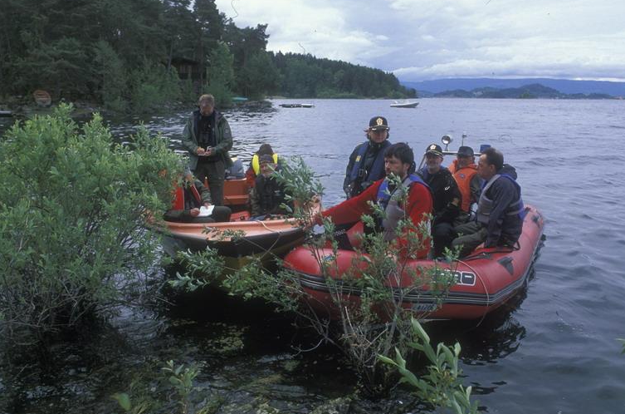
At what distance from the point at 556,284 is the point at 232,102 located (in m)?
63.2

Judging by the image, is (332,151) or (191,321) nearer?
(191,321)

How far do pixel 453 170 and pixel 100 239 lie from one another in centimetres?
600

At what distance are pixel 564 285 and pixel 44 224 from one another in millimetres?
6774

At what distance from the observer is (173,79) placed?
56781 mm

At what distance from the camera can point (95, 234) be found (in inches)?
176

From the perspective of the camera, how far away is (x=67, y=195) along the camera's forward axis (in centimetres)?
433

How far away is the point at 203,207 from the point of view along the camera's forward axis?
7.04m

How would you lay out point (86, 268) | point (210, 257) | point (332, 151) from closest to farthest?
point (86, 268) → point (210, 257) → point (332, 151)

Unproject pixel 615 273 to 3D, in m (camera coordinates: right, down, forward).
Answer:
(4.68, 1.02, 7.76)

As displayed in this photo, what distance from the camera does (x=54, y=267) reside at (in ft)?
13.2

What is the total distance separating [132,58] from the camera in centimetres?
5359

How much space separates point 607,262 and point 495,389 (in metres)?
4.80

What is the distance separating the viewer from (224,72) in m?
61.6

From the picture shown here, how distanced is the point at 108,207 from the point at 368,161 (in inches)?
140

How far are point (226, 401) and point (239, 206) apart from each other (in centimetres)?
546

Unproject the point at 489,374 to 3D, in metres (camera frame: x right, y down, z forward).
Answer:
(1.76, 1.66, 5.00)

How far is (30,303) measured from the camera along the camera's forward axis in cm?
437

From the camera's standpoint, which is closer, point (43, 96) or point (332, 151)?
point (332, 151)

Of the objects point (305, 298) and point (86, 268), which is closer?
point (86, 268)

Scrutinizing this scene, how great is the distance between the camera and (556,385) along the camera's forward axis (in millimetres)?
4821

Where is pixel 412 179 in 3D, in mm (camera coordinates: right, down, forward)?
(966, -260, 4843)

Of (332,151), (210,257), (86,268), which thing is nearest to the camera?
(86,268)
